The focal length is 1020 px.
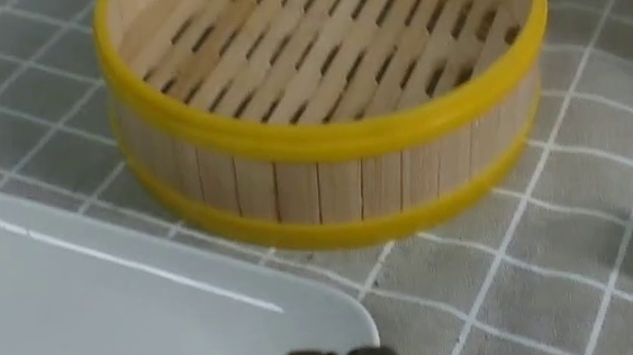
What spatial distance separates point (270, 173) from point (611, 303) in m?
0.155

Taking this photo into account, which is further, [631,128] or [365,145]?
[631,128]

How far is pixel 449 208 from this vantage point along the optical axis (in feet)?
1.550

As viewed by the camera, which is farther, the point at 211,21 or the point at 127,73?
the point at 211,21

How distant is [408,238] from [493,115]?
68mm

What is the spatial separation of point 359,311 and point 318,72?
0.158 metres

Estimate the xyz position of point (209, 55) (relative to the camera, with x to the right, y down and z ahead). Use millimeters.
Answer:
(-56, -64, 535)

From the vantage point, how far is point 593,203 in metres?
0.480

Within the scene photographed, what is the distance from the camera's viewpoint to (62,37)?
23.73 inches

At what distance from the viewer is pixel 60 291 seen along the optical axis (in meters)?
0.443

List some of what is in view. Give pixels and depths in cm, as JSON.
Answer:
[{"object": "plate", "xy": [28, 301], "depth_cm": 44.0}]

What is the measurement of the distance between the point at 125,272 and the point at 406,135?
137 millimetres

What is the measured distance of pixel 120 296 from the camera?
0.439 metres

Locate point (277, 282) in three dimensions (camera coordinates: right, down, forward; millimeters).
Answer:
(-16, 44, 424)

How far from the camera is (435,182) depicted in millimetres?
457

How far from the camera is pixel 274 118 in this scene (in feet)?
1.610

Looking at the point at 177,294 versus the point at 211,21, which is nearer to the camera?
the point at 177,294

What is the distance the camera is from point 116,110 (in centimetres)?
48.5
